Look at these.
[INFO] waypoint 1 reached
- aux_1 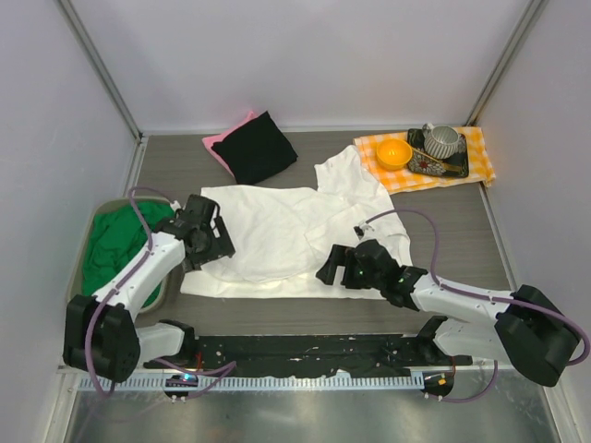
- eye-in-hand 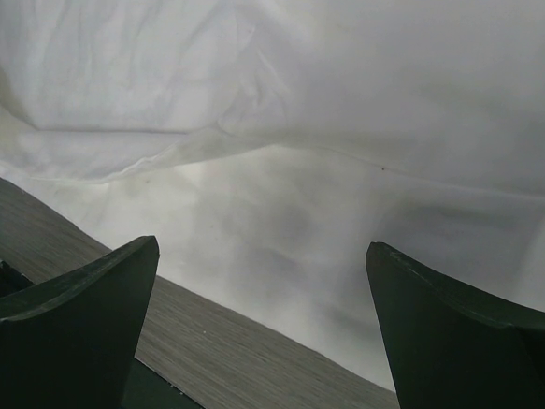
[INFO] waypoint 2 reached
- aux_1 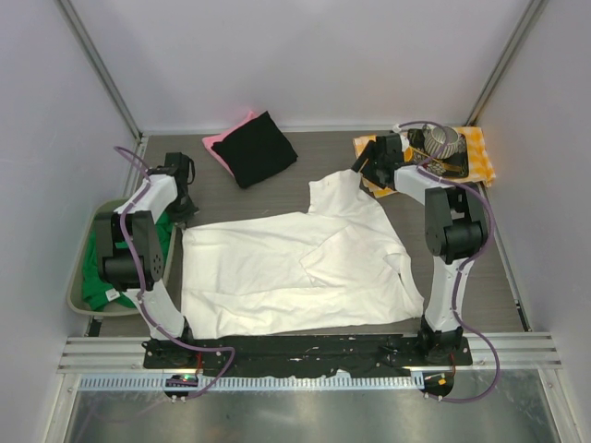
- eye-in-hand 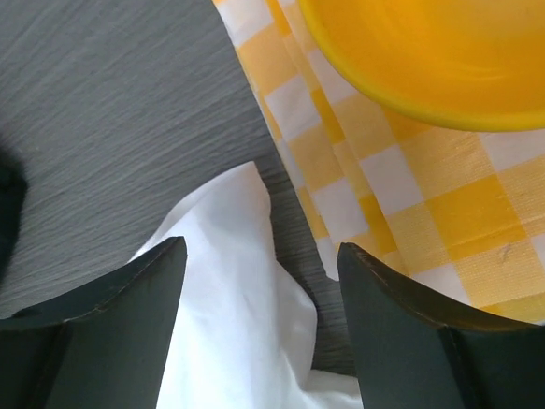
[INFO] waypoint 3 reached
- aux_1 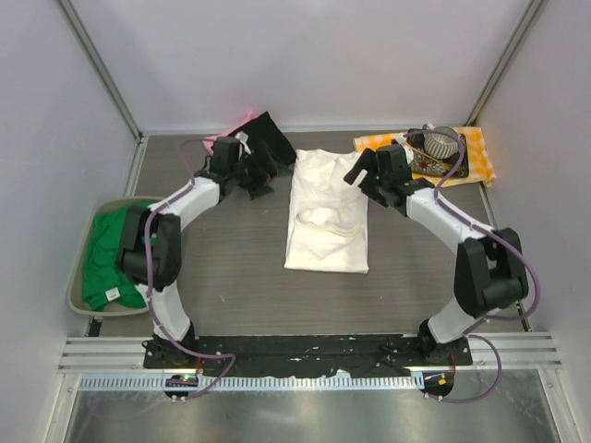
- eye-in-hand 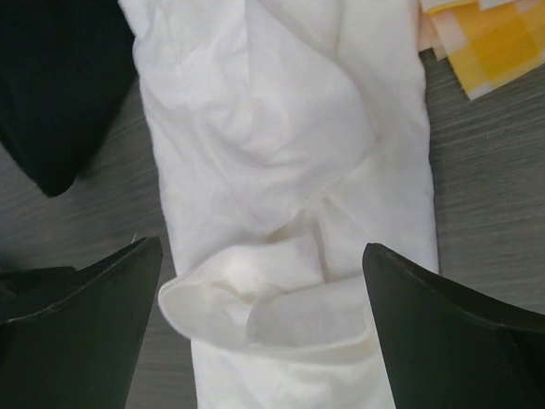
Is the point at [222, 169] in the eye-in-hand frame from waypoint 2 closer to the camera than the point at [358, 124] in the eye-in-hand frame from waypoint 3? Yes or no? yes
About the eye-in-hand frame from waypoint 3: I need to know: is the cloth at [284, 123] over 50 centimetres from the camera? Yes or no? no
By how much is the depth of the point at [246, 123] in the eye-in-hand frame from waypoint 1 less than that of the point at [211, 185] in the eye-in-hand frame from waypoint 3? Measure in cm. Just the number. 12.8
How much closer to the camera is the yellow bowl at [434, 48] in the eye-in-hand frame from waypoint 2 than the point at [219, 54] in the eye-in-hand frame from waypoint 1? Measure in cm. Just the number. 5.7
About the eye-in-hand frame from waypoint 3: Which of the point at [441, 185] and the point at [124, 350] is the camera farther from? point at [441, 185]
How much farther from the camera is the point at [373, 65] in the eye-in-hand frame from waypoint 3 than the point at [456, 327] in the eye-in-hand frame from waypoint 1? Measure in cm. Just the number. 15.1
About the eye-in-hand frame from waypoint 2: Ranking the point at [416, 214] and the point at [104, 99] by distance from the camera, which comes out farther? point at [104, 99]
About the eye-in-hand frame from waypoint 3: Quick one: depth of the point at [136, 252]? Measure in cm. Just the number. 12.4
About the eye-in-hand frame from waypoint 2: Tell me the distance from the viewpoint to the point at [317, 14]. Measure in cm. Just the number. 10.2
